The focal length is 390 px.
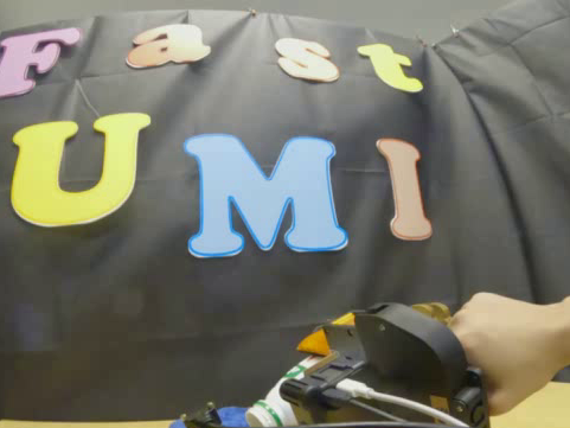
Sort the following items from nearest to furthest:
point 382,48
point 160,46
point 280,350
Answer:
point 280,350, point 160,46, point 382,48

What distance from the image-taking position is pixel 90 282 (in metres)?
0.703

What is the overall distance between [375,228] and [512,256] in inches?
16.16

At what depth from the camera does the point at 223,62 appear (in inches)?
39.59

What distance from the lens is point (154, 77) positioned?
92.6cm

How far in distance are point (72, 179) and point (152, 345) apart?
45.6 centimetres

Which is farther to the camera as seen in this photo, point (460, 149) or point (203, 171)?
point (460, 149)

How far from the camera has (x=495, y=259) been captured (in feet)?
3.046

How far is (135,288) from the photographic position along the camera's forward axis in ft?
2.385

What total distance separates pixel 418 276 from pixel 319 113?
553 millimetres

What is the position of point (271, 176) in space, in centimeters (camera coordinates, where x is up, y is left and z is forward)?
(10.3, 2.9, 90.1)

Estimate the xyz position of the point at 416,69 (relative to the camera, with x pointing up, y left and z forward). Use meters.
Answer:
(0.625, -0.480, 1.250)

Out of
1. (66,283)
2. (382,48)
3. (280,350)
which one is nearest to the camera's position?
(66,283)

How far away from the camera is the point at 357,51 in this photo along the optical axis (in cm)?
118.3

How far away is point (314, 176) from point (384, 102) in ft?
1.370

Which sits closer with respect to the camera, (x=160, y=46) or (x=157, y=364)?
(x=157, y=364)

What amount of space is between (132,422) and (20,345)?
0.306m

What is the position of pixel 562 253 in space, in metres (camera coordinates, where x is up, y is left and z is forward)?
(-0.061, -0.712, 0.783)

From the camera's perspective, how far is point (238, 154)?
35.27 inches

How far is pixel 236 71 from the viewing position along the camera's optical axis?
1002mm

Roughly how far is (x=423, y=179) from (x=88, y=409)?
3.515ft

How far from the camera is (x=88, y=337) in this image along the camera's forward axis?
66.5cm

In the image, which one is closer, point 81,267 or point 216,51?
point 81,267
